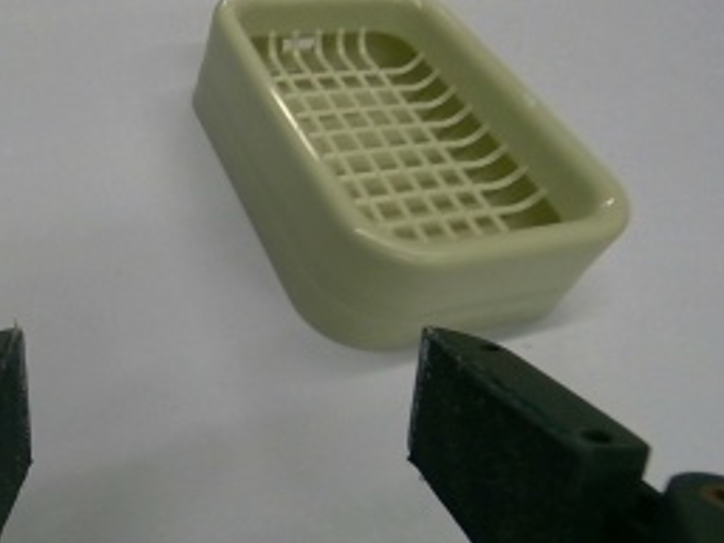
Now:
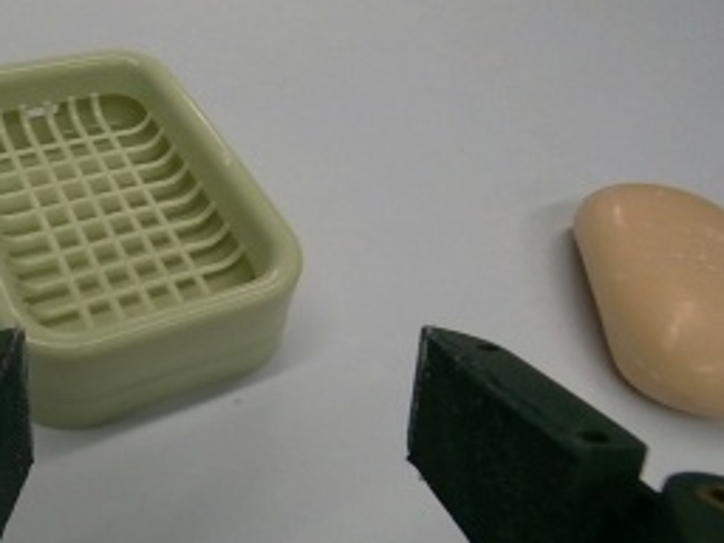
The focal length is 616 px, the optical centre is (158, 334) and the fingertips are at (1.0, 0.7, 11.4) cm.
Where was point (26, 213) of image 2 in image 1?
[315, 134]
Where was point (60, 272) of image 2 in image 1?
[356, 195]
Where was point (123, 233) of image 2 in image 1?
[410, 165]
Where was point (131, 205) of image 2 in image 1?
[414, 139]
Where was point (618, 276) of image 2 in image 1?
out of view
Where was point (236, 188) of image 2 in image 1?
[539, 130]
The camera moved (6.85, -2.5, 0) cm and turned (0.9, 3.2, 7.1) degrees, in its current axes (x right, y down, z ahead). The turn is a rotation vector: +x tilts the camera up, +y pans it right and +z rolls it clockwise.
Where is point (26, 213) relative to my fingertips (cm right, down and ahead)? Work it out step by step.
In image 1: (315, 134)
Lens distortion: small
Without the rotation = (315, 134) rotated by (-0.9, -3.2, -7.1) degrees = (253, 131)
Parallax in x = 253 - 26 = 227 px
Pixels from centre = 253 - 158 = 95 px
Depth = (focal length · move right - pixels from centre · move ahead) / parallax = (616 · 6.85 - 95 · 0) / 227 = (4219.6 - 0) / 227 = 4219.6 / 227 = 18.6 cm
Right of the camera = (x - centre x) · depth / focal length = (26 - 158) · 18.6 / 616 = -4.0 cm
Down from the camera = (y - centre y) · depth / focal length = (213 - 334) · 18.6 / 616 = -3.7 cm
From the fingertips = (right, down, depth) - fingertips = (-4.0, -3.7, 18.6) - (1.0, 0.7, 11.4) = (-5.0, -4.4, 7.2) cm
Would closing now pinch that exact spot? no
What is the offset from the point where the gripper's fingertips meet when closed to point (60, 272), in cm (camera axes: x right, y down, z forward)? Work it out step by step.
In image 1: (356, 195)
Lens distortion: small
Without the rotation = (356, 195) rotated by (-0.9, -3.2, -7.1) degrees = (300, 186)
Parallax in x = 300 - 60 = 240 px
Pixels from centre = 300 - 158 = 142 px
Depth = (focal length · move right - pixels from centre · move ahead) / parallax = (616 · 6.85 - 142 · 0) / 240 = (4219.6 - 0) / 240 = 4219.6 / 240 = 17.6 cm
Right of the camera = (x - centre x) · depth / focal length = (60 - 158) · 17.6 / 616 = -2.8 cm
Down from the camera = (y - centre y) · depth / focal length = (272 - 334) · 17.6 / 616 = -1.8 cm
From the fingertips = (right, down, depth) - fingertips = (-2.8, -1.8, 17.6) - (1.0, 0.7, 11.4) = (-3.8, -2.5, 6.2) cm
Would closing now pinch that exact spot? no
